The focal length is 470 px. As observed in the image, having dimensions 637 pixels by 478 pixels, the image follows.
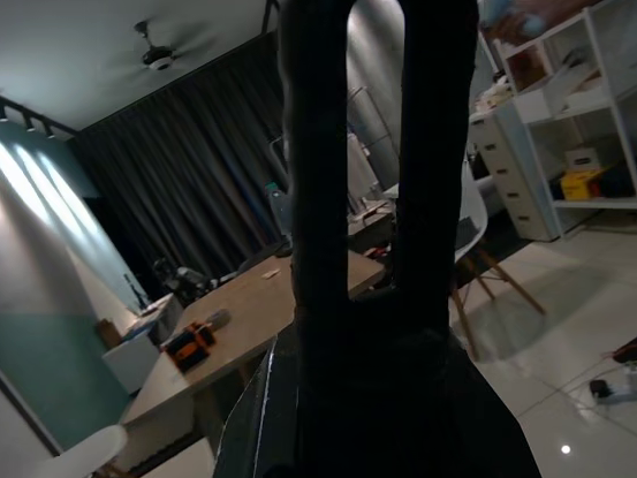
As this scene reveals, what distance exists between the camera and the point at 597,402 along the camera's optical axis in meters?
1.281

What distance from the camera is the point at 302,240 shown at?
0.219 ft

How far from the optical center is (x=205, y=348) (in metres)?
1.124

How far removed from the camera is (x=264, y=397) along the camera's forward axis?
0.242 ft

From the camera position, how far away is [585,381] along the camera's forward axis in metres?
1.374

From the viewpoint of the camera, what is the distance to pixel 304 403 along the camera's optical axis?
2.79 inches

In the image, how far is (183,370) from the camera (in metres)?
1.110

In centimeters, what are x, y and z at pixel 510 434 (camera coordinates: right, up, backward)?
(3.0, -3.0, -7.1)

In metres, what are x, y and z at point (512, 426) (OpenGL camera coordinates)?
(0.031, -0.030, -0.072)

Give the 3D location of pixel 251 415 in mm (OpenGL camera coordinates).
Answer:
(-11, -28, -72)

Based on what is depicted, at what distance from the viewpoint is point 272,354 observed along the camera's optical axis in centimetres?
8.2

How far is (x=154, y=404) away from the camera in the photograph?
3.316ft
